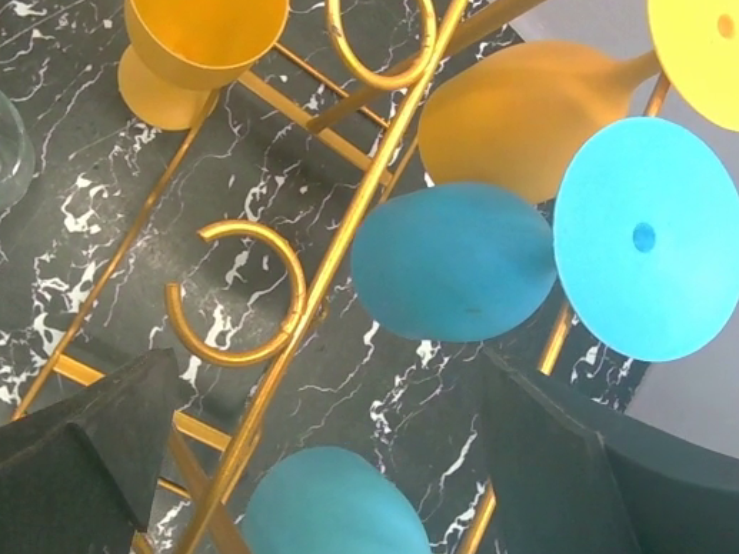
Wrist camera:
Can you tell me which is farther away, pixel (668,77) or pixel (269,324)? Pixel (269,324).
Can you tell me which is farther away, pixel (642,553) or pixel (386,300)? Pixel (386,300).
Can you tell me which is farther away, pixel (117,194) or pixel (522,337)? Pixel (522,337).
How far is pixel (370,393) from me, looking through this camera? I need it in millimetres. 530 mm.
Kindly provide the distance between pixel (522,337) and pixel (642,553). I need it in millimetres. 537 mm.
